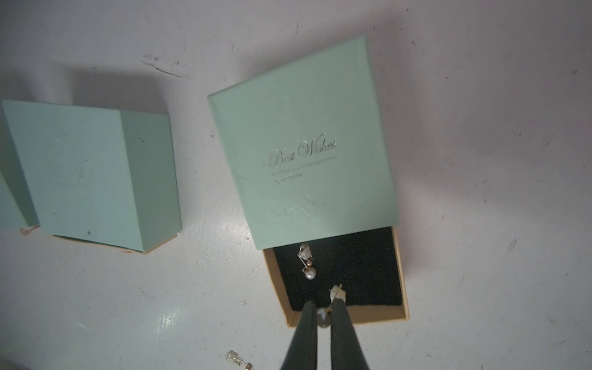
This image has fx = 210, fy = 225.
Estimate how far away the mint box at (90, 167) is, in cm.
15.3
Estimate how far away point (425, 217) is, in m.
0.15
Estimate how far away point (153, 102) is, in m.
0.16
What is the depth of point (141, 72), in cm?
15.9
